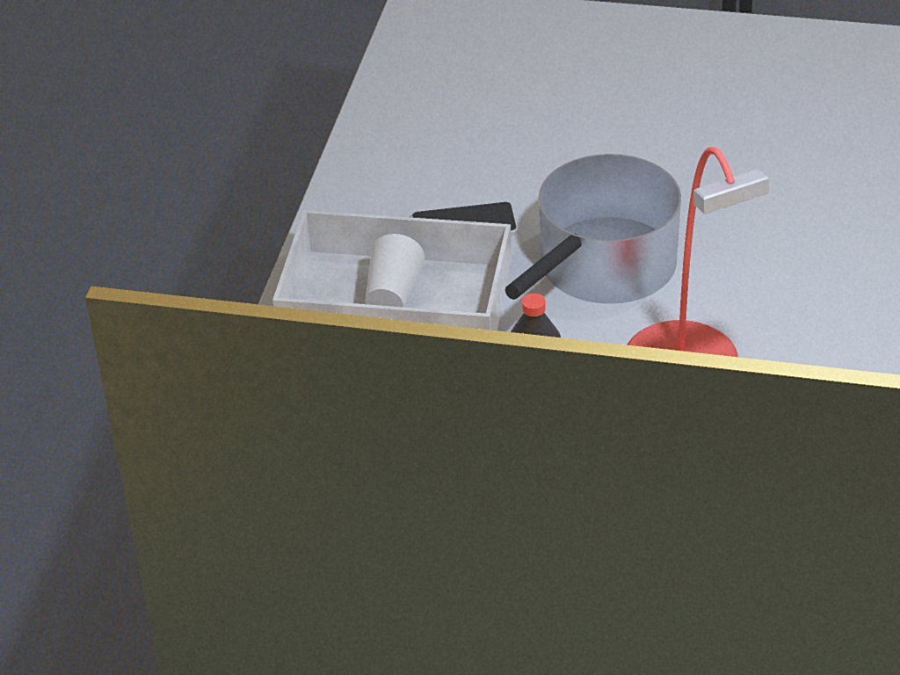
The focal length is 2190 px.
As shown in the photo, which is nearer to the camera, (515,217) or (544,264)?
(544,264)

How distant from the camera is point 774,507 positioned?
243.0 centimetres

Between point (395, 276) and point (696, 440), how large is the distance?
0.752m

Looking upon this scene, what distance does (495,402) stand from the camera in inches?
95.03

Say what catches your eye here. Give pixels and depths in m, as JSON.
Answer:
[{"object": "cup", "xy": [393, 270], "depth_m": 3.033}]

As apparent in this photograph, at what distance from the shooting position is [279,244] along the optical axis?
4.279 meters

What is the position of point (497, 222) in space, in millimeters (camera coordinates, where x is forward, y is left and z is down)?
(3204, -70, -168)

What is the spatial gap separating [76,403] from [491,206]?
1083 millimetres

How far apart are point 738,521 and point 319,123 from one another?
229.8cm

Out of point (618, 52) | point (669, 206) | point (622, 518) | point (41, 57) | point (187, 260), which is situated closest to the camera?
point (622, 518)

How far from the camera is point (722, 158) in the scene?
2645 mm

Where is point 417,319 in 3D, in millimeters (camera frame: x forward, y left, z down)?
(2970, 45, -24)

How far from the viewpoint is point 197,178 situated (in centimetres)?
445.1

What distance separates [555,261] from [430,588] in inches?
21.18

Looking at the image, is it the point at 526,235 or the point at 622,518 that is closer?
the point at 622,518

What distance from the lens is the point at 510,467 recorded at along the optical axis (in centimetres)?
247.6

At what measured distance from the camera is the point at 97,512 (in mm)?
3750

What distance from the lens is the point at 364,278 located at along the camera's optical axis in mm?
3130
